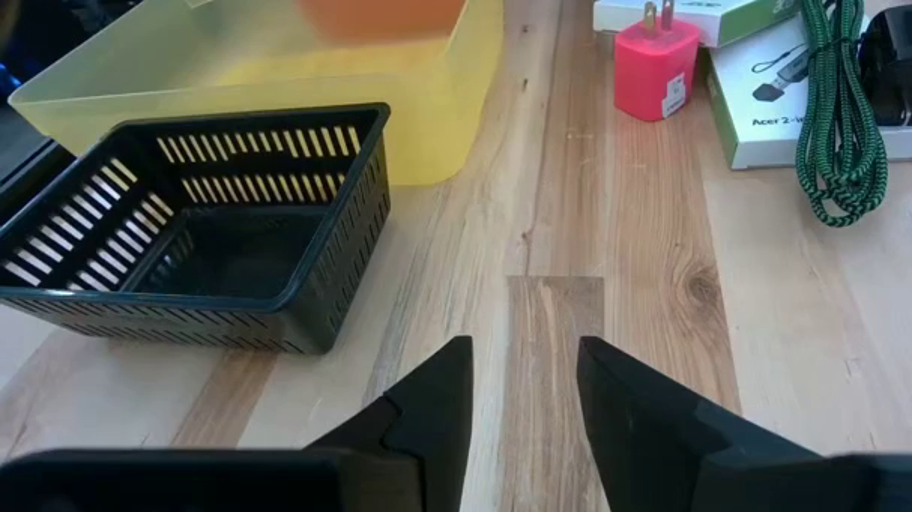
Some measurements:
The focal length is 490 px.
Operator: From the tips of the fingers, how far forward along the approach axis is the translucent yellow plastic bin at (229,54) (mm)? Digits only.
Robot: 337
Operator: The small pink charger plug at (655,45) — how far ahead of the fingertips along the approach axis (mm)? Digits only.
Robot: 163
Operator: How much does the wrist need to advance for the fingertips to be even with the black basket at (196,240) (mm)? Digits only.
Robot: 151
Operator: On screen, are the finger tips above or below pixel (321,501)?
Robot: above
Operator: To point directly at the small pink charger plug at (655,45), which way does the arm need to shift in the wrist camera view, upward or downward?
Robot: up
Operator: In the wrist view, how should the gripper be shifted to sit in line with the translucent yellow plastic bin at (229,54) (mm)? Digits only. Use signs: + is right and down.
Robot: -221, -90
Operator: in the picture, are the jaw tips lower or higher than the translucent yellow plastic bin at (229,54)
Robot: lower
